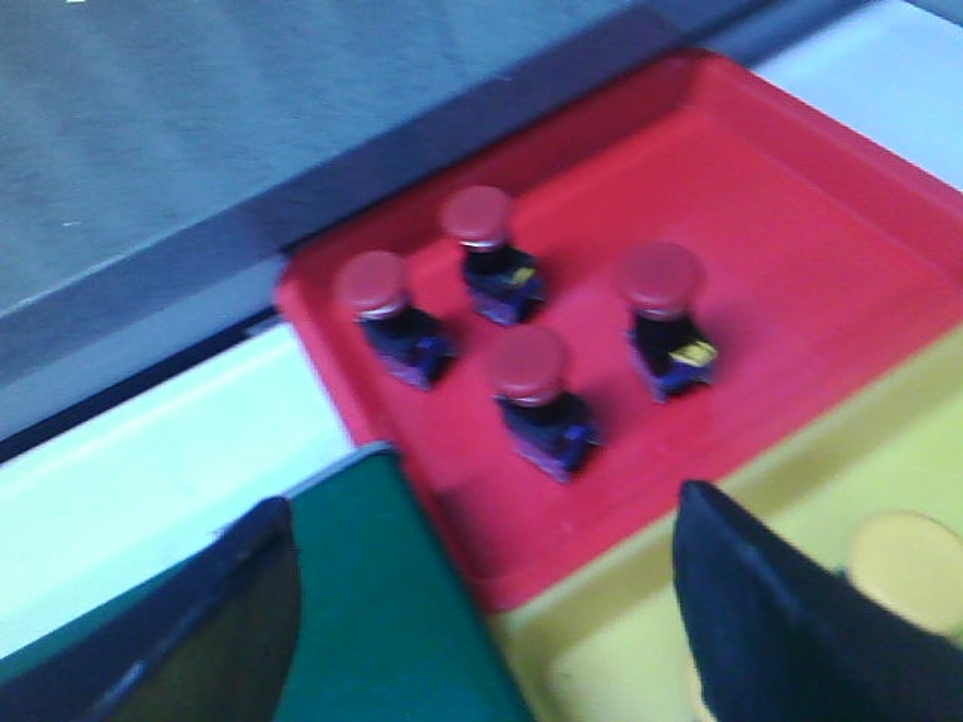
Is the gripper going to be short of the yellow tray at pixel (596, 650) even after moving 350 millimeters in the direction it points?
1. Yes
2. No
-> 2. No
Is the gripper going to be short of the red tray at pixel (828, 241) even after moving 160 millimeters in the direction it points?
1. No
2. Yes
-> 2. Yes
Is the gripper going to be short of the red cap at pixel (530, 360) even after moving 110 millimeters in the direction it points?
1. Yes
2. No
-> 1. Yes
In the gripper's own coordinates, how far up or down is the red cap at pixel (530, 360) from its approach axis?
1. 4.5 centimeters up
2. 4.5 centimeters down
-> 2. 4.5 centimeters down
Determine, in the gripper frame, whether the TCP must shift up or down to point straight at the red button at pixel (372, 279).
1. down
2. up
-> 1. down
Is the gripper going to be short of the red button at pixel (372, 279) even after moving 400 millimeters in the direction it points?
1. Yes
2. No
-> 2. No
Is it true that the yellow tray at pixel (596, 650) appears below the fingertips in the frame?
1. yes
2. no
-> 1. yes
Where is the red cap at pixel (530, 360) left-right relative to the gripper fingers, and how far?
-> 1.8 centimeters to the right
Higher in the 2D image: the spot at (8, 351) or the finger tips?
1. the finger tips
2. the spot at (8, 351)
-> 2. the spot at (8, 351)
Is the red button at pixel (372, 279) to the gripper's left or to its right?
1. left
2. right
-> 1. left
